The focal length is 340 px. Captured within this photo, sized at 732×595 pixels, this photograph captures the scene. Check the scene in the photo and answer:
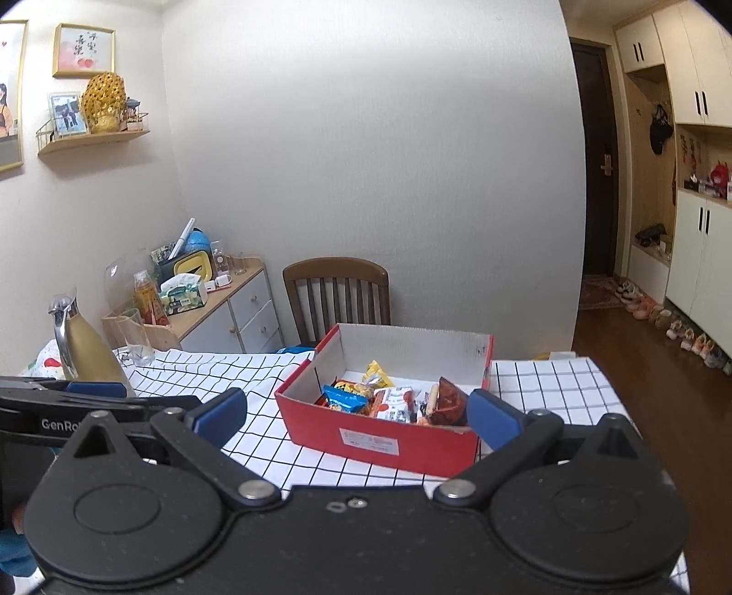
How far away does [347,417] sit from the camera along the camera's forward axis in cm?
41.2

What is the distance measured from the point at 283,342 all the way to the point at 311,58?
3.930 feet

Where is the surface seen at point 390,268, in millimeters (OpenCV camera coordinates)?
(119, -165, 1298)

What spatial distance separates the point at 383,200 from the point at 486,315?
606 millimetres

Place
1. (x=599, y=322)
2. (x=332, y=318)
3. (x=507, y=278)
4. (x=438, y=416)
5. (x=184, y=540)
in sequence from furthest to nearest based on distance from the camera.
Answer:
(x=599, y=322) > (x=332, y=318) > (x=507, y=278) > (x=438, y=416) > (x=184, y=540)

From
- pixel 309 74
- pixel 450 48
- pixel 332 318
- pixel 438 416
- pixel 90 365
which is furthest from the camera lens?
pixel 332 318

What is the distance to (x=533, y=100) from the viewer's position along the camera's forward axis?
902 millimetres

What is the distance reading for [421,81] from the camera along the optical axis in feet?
3.152

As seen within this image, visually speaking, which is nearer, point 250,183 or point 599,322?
point 250,183

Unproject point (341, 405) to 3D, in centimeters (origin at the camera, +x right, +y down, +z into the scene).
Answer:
(-2.6, 13.4, 47.6)

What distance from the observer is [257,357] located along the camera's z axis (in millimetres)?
759

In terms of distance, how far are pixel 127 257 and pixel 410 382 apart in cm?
99.2

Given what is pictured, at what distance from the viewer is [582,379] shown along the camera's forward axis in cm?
52.2

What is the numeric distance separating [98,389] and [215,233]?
131.7 cm

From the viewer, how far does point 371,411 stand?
0.480m

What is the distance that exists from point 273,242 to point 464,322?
83.8 cm

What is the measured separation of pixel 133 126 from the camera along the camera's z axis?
876mm

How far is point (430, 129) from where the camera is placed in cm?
103.6

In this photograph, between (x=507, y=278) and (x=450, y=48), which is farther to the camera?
(x=507, y=278)

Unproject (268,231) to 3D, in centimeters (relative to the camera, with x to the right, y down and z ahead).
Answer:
(-36.3, -32.3, 131.5)

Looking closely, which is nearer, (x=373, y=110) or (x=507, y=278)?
(x=373, y=110)

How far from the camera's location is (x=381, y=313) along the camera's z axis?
1.240m

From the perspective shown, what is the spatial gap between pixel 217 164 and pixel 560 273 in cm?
144.3
